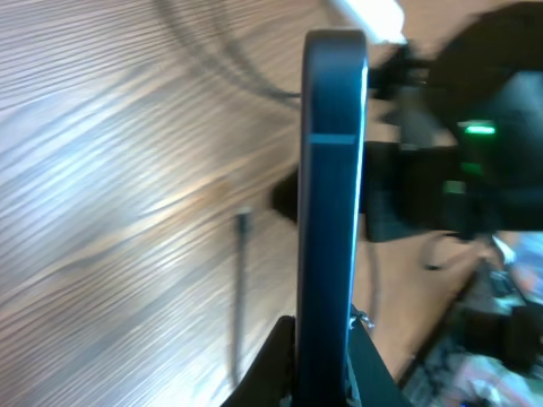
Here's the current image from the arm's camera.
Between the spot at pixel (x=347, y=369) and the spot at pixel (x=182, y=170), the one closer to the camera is the spot at pixel (x=347, y=369).
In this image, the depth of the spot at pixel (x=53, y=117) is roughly 0.322 m.
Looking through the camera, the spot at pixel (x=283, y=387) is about 0.061 m away.
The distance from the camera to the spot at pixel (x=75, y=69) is 0.333 m.
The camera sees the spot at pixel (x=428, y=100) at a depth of 0.153 m.
